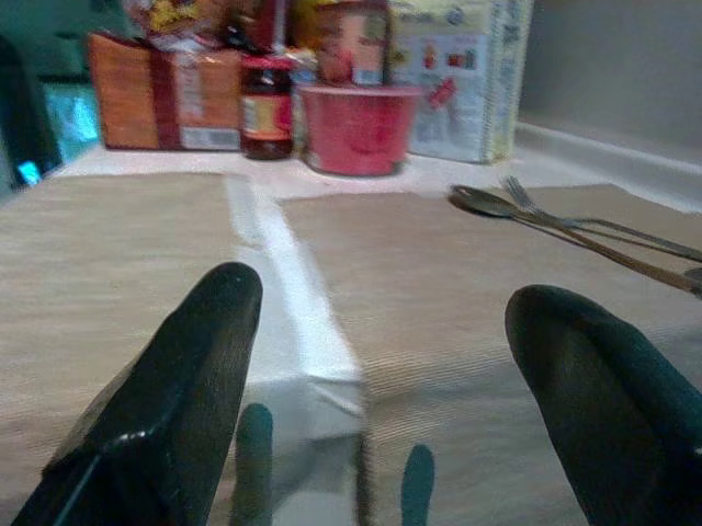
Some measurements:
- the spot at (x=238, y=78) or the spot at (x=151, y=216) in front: spot at (x=151, y=216)
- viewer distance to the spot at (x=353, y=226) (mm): 316
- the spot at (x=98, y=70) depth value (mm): 475
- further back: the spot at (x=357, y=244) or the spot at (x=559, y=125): spot at (x=559, y=125)
